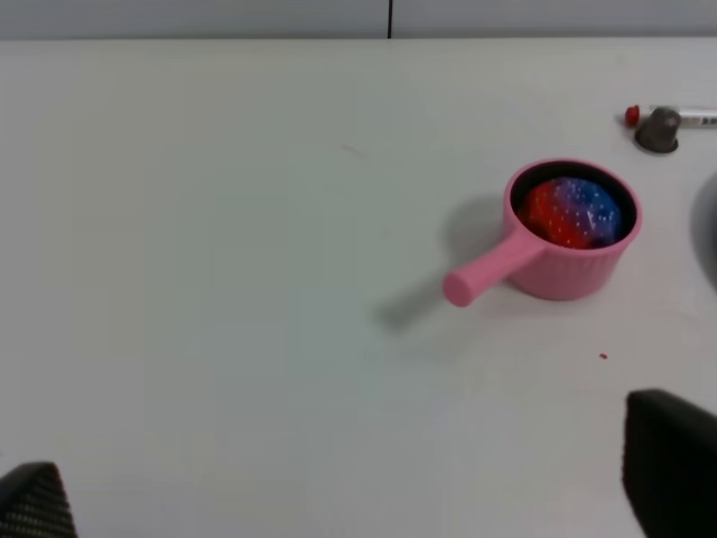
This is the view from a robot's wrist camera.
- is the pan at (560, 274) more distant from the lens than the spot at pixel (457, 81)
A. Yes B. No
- B
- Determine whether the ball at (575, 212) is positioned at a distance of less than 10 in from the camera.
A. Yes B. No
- B
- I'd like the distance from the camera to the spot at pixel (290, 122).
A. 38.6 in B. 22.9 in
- B
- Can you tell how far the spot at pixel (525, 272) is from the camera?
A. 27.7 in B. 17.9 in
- B
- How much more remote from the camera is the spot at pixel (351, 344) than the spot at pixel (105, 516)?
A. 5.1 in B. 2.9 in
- B
